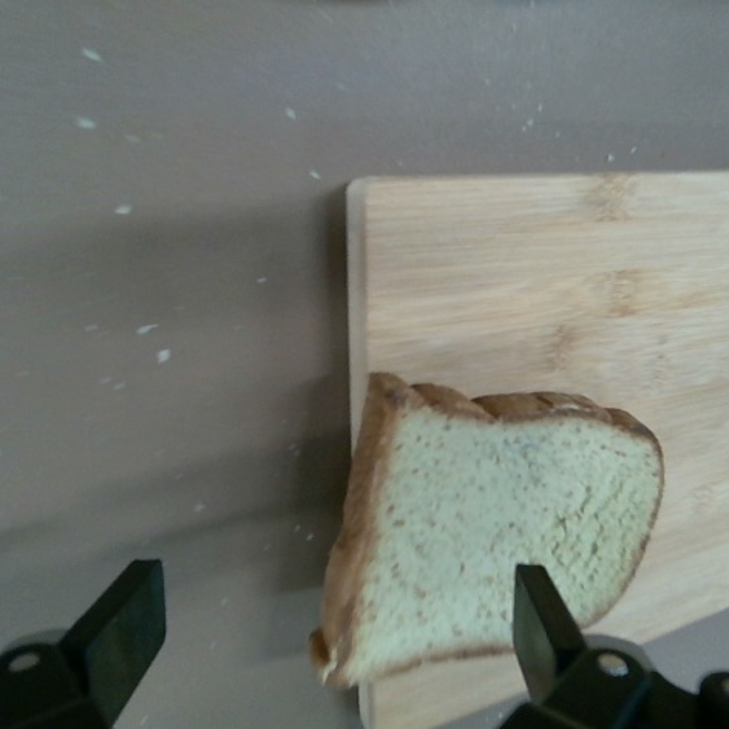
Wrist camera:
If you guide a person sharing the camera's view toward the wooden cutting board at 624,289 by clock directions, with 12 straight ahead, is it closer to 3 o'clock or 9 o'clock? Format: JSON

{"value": "3 o'clock"}

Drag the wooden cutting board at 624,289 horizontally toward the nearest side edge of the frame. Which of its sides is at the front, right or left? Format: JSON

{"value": "right"}

